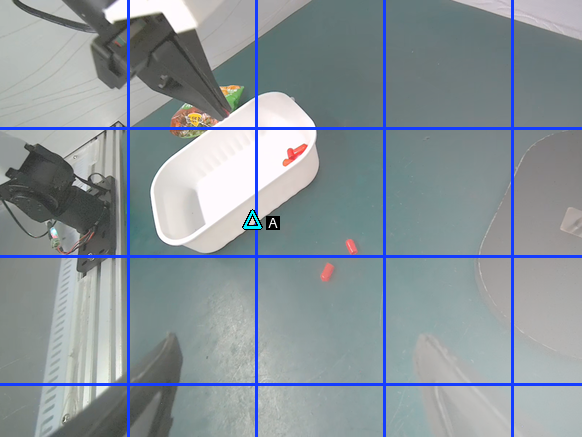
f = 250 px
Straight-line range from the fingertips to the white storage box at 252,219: 26.8 centimetres.
